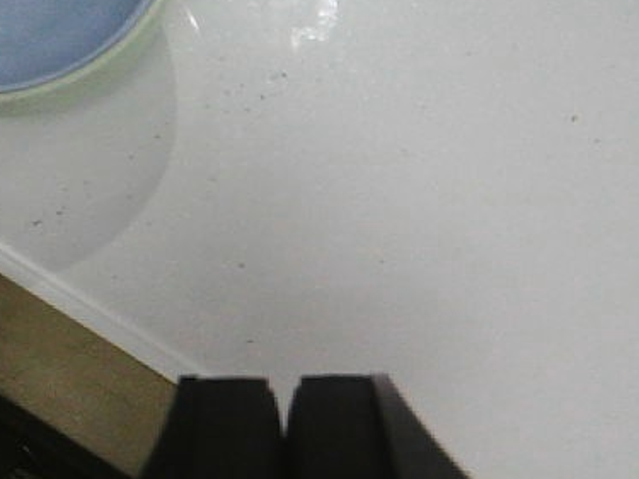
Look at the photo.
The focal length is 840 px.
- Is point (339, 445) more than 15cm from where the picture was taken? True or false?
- false
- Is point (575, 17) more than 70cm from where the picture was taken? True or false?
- false
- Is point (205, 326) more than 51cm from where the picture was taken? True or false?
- false
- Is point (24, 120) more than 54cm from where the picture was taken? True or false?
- false
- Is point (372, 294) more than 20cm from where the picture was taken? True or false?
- true
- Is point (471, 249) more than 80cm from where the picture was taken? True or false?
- false
